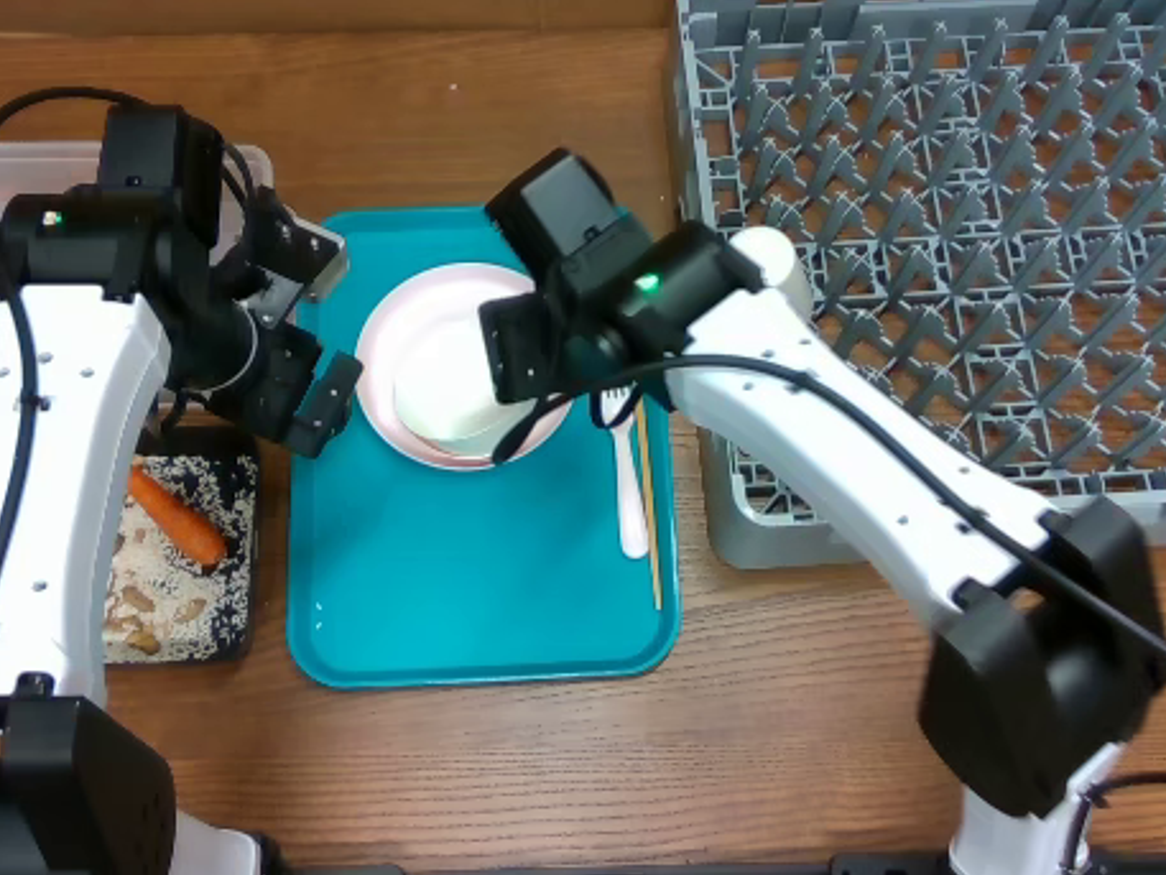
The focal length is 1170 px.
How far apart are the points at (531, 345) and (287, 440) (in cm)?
16.0
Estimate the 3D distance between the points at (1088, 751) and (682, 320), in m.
0.252
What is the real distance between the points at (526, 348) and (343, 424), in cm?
13.2
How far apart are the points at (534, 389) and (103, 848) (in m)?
0.382
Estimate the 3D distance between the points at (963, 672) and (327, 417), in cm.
39.3
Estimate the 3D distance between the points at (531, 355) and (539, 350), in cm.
0.6
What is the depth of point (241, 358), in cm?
65.0
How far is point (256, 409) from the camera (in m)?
0.674
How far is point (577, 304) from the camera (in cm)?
65.4
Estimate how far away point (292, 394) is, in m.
0.674
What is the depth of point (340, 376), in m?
0.700
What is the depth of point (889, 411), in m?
0.500
